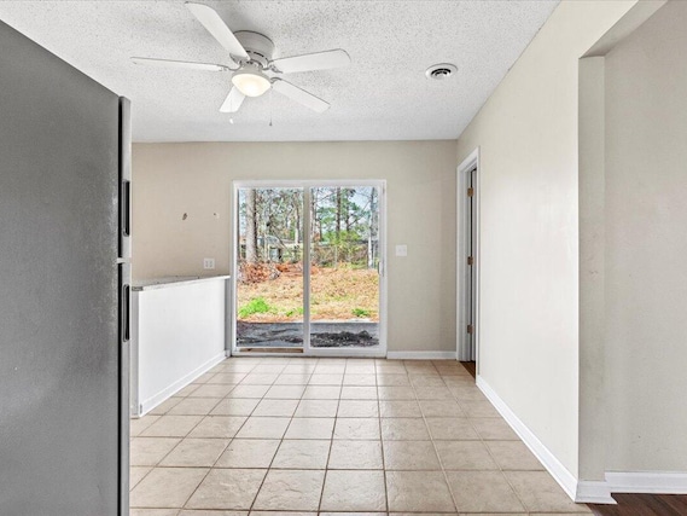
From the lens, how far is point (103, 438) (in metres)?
1.10

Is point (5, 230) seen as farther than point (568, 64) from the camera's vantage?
No

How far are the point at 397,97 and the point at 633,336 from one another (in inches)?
90.5

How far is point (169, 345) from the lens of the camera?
125 inches

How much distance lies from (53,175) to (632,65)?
227 cm

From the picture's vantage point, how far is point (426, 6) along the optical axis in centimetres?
198

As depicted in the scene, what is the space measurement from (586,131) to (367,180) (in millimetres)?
2739

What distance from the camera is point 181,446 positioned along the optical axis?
91.7 inches

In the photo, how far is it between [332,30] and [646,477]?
276cm

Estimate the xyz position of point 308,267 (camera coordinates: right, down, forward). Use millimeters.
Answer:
(-384, 108, 4421)

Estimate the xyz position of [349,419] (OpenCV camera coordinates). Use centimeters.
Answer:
(4, 108, 265)

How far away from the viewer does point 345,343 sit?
14.5 ft

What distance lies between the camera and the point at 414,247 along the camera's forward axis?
14.1 feet

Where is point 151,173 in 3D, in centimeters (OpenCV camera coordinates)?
(-213, -94, 450)

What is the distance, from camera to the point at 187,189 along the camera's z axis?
4481 mm

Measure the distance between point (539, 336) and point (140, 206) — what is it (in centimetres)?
421

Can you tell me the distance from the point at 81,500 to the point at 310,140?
3.82m

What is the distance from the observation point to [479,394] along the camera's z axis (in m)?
3.13

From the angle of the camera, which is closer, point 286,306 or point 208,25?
point 208,25

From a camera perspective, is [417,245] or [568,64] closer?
[568,64]

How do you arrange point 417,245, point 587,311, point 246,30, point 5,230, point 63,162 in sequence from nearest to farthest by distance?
point 5,230, point 63,162, point 587,311, point 246,30, point 417,245

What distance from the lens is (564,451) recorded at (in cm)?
186

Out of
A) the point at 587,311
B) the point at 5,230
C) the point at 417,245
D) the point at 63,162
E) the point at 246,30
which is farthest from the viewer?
the point at 417,245
